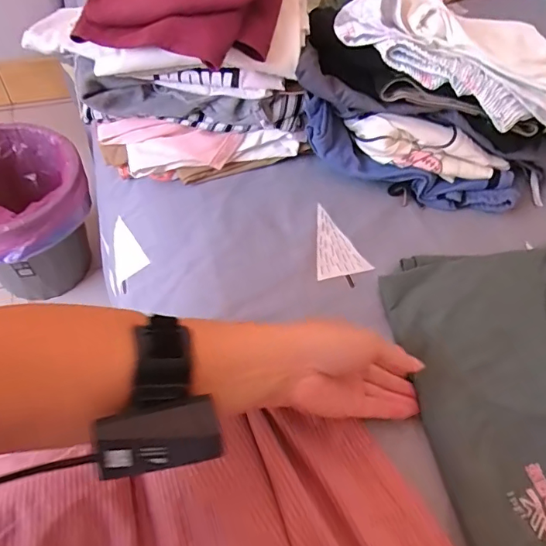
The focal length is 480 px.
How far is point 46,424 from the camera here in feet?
0.957

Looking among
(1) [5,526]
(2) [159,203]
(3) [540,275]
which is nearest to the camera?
(1) [5,526]

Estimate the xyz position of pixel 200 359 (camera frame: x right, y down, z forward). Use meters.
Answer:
(-0.046, 0.055, 0.315)

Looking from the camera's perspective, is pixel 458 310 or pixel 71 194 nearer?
pixel 458 310

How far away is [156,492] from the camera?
40.3 centimetres

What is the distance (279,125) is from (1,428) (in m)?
0.399

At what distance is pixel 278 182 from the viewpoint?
557 mm

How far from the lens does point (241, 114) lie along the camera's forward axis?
1.716 ft

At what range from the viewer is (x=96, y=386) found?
0.958 feet

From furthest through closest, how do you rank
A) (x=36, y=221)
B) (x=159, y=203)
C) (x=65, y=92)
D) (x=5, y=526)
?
(x=65, y=92) → (x=36, y=221) → (x=159, y=203) → (x=5, y=526)

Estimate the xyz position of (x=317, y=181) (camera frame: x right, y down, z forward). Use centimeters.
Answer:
(5.2, -10.7, 55.6)

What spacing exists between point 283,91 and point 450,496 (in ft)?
1.367

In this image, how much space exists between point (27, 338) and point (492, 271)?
42.2 centimetres

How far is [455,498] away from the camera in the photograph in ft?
1.280

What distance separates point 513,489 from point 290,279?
0.257 metres

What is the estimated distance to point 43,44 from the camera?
19.88 inches

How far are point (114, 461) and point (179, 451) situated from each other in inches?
1.38

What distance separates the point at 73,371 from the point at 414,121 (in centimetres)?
43.1

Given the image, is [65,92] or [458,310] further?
[65,92]

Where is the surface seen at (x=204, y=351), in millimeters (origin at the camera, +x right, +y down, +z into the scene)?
(-44, 50, 316)

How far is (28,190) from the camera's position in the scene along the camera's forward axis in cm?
93.8

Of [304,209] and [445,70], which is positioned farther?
[304,209]

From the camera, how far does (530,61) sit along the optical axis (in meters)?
0.488
